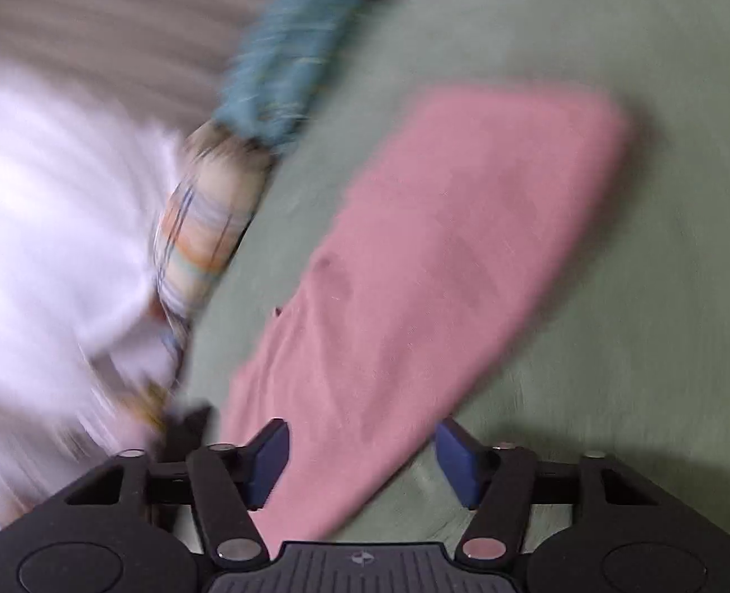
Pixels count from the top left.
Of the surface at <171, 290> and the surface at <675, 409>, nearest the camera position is the surface at <675, 409>.
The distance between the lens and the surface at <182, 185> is 1377 mm.
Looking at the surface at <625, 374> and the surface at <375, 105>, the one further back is the surface at <375, 105>.
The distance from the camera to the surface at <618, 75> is 179 mm.
